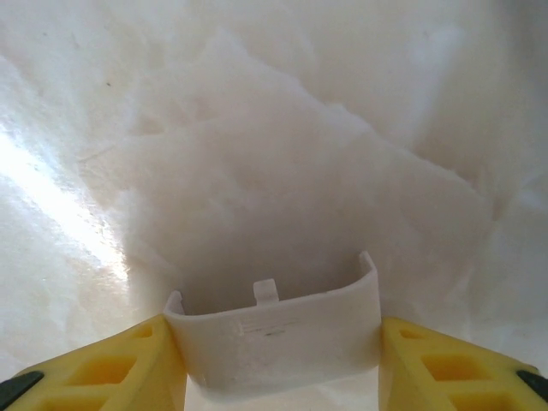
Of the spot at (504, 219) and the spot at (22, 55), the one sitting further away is the spot at (504, 219).
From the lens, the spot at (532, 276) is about 0.094 meters away.
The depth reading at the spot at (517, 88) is 0.073 meters.
